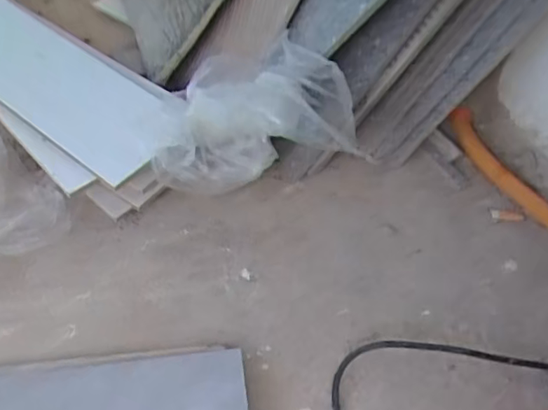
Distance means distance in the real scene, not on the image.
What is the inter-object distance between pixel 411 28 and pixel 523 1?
0.388 ft

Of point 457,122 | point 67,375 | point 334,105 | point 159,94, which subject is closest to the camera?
point 67,375

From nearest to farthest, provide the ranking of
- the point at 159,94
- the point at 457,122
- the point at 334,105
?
the point at 334,105
the point at 159,94
the point at 457,122

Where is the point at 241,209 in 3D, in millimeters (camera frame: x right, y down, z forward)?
(-35, 5, 599)

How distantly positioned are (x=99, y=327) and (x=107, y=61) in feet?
0.99

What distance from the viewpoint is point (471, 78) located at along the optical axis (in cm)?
60.9

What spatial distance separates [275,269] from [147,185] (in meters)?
0.15

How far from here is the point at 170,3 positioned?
2.284ft

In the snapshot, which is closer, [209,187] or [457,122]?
[209,187]

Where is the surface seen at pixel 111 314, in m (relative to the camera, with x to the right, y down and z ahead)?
(-0.152, 0.103, 0.526)

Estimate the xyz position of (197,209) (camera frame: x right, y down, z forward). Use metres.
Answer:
(-0.081, 0.005, 0.598)

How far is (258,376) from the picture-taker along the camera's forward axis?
19.47 inches

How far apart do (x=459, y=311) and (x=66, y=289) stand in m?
0.38

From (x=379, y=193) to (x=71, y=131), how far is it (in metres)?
0.34

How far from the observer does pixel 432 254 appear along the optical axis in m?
0.60

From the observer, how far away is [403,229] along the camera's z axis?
0.61 metres

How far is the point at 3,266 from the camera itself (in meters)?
0.55

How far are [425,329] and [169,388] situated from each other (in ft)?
0.82

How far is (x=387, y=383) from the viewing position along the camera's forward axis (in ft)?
1.64

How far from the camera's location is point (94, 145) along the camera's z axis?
21.33 inches

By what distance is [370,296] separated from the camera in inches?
22.06

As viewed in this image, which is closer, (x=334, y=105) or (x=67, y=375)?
(x=67, y=375)

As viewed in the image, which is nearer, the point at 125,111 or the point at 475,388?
the point at 475,388
